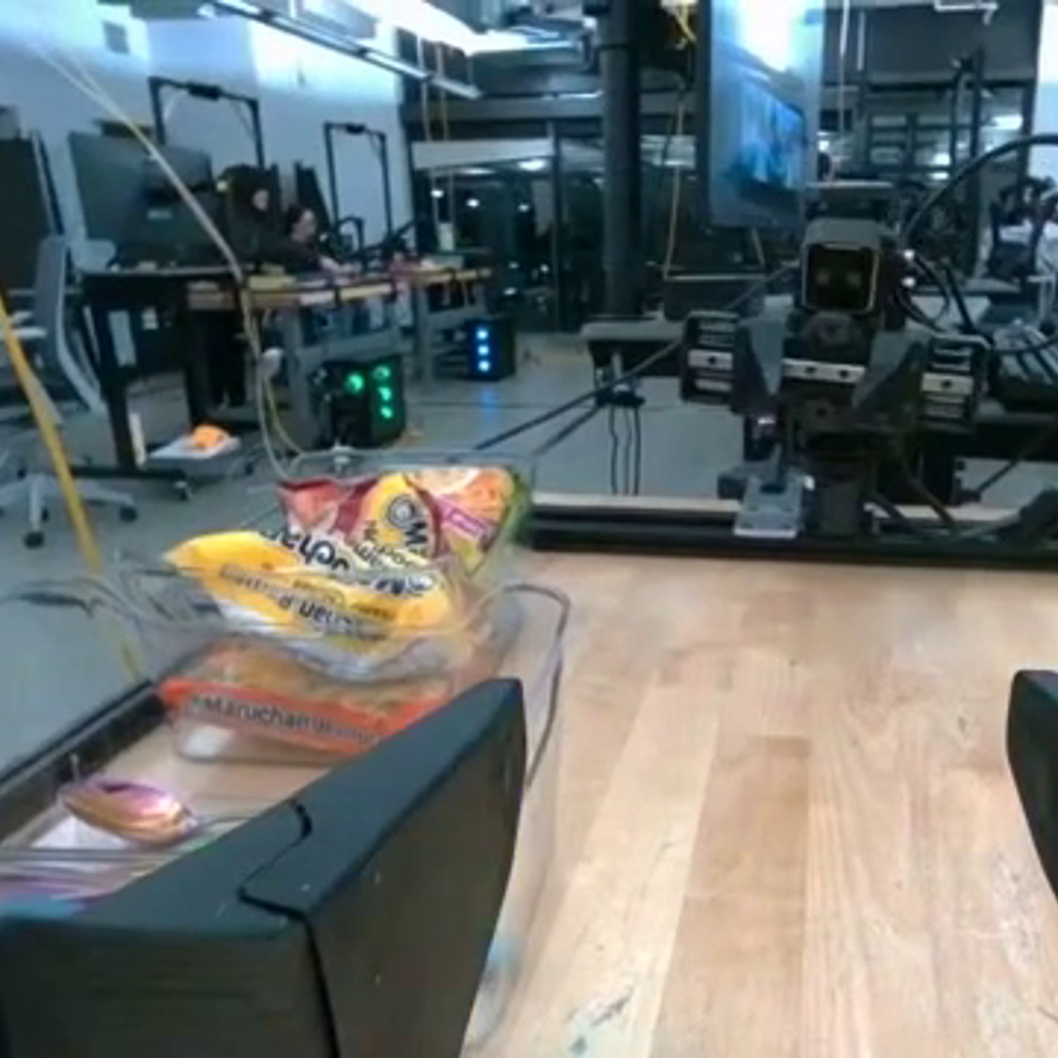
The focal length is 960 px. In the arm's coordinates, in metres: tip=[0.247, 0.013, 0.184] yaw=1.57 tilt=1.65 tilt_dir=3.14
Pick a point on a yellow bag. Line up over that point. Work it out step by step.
Yellow bag: pixel (348, 562)
Going straight down, the gripper lands: below the image
Offset right in the image ~ -0.168 m
Offset up in the image ~ 0.340 m
Image right, in the arm's axes = (cos(yaw), sin(yaw)) = (cos(1.57), sin(1.57)) = (0.001, 1.000)
Image up, in the arm's axes = (-sin(yaw), cos(yaw)) = (-1.000, 0.001)
Move = offset right * image right + offset up * image up = -0.168 * (0.001, 1.000) + 0.340 * (-1.000, 0.001) = (-0.340, -0.168) m
Target = tip + move = (0.247, 0.013) + (-0.340, -0.168) = (-0.093, -0.155) m
Distance to move = sqrt((-0.340)**2 + (-0.168)**2) = 0.379 m
Lined up to begin with (within 0.02 m)? 0.379 >= 0.02, so no
